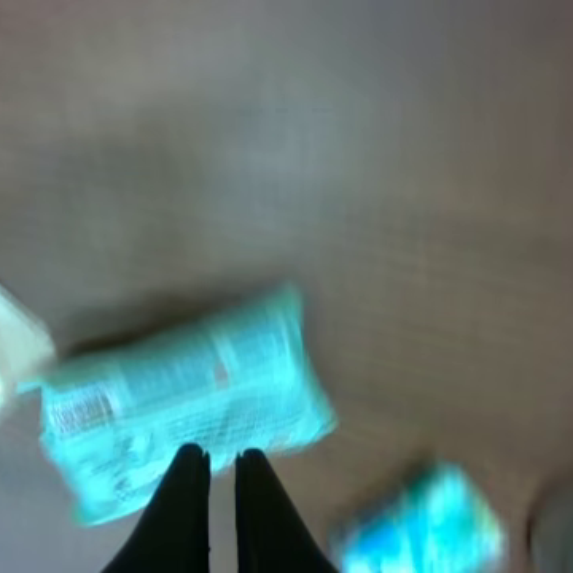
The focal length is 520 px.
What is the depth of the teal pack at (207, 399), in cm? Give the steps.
Actual size ≈ 12.2 cm
Endpoints: (49, 455), (309, 364)
Size in pixels = √((309 − 49)² + (455 − 364)²) = 275 px
Depth = focal length × actual size / size in pixels = 520 × 12.2 / 275 = 23.1 cm
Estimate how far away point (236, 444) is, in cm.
23.0
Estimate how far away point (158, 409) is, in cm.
22.1
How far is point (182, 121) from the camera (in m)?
0.225
